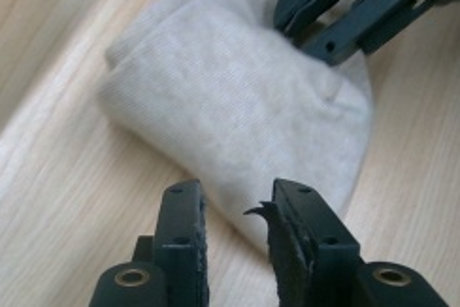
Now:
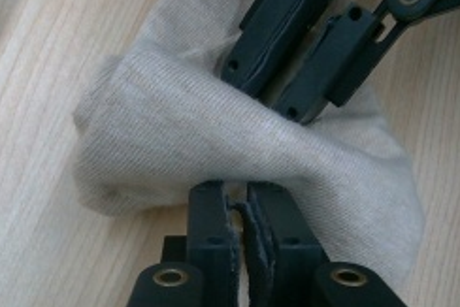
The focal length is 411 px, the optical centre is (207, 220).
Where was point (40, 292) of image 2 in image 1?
[79, 268]
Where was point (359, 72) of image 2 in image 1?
moved
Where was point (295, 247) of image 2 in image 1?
on the gripper
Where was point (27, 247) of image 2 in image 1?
[73, 225]
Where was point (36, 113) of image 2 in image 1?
[99, 105]
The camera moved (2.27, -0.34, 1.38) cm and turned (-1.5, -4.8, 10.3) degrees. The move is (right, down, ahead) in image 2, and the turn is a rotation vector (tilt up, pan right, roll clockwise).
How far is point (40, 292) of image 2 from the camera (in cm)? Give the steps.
Match in image 1: (79, 268)
Lens distortion: small
With the camera's turn undone = (79, 268) rotated by (1.5, 4.8, -10.3) degrees = (125, 275)
Parallax in x = 125 - 40 = 85 px
Pixels from centre = 125 - 207 = -82 px
Depth = (focal length * move right - pixels from centre * move ahead) / parallax = (411 * 2.27 - (-82) * 1.38) / 85 = (932.97 - (-113.16)) / 85 = 1046.13 / 85 = 12.3 cm
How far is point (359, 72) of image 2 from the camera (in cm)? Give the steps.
Match in image 1: it moved, so can't triangulate
Depth: about 10.4 cm
